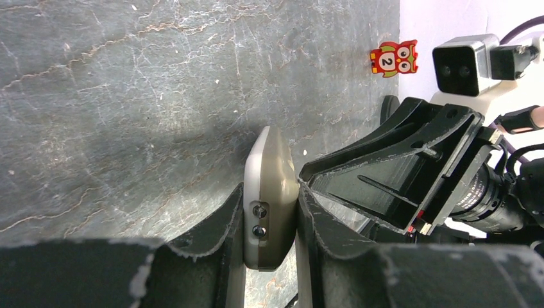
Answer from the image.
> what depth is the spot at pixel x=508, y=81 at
About 7.9in.
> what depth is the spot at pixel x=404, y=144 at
About 7.7in.
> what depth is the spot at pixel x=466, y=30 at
About 24.0in.
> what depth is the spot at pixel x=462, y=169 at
About 7.7in.
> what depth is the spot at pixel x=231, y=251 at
About 2.9in.
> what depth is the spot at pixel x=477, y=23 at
About 23.6in.
